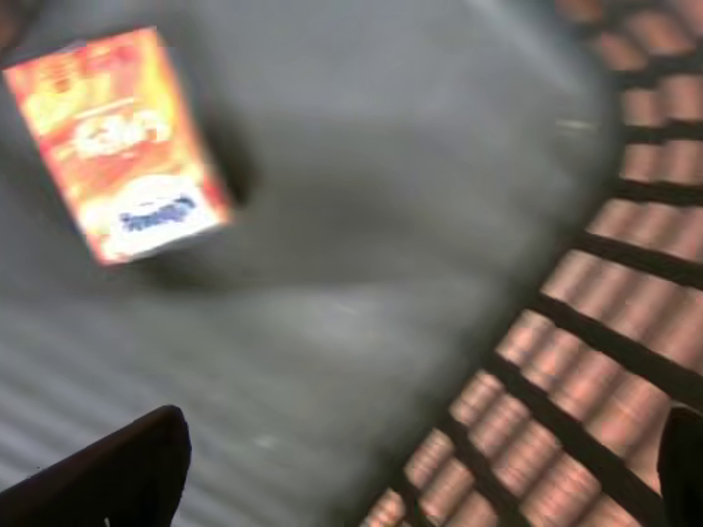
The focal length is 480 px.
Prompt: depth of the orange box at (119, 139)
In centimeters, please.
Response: Around 16.9 centimeters

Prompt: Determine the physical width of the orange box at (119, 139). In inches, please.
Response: Around 2.0 inches

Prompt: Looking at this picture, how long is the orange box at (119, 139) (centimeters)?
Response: Around 7.4 centimeters

